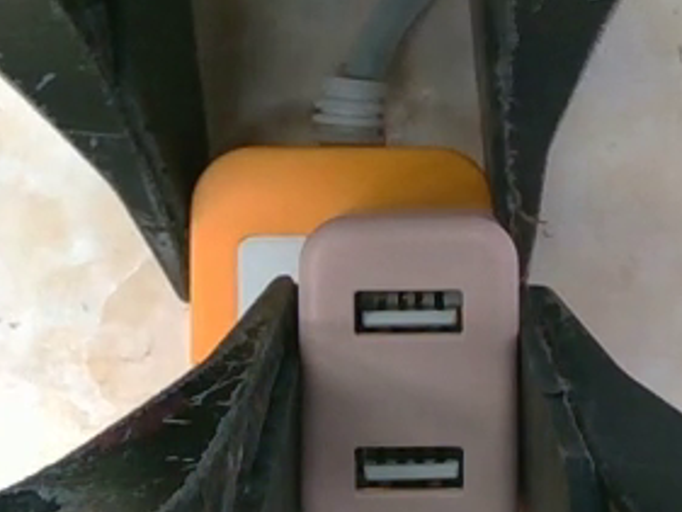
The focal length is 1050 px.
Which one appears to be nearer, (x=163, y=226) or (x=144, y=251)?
(x=163, y=226)

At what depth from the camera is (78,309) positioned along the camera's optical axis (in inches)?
7.94

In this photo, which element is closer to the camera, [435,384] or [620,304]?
[435,384]

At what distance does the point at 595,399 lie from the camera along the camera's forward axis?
9.3 centimetres

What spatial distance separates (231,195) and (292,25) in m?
0.045

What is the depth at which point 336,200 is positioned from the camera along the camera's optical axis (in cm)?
16.6

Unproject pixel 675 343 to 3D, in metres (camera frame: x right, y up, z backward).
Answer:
(0.065, -0.017, -0.200)

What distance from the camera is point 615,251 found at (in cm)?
19.8

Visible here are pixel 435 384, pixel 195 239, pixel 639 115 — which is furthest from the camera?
pixel 639 115

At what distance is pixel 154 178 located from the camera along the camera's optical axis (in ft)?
0.525

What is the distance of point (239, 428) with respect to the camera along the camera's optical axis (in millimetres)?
92

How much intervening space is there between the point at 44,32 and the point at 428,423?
0.223 feet

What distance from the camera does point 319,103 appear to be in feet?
0.625

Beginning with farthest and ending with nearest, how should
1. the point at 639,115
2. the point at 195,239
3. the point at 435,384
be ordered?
the point at 639,115 → the point at 195,239 → the point at 435,384

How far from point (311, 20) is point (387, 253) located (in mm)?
87

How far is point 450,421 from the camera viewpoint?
9.4cm

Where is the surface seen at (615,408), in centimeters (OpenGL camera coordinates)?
(2.5, -1.3, -9.3)

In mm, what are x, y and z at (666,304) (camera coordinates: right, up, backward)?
(63, -9, -199)

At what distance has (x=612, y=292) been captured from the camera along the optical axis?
19.9cm

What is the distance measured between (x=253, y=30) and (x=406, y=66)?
29 mm

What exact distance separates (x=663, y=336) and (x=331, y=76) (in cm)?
8.1

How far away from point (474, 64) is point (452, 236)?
0.271ft
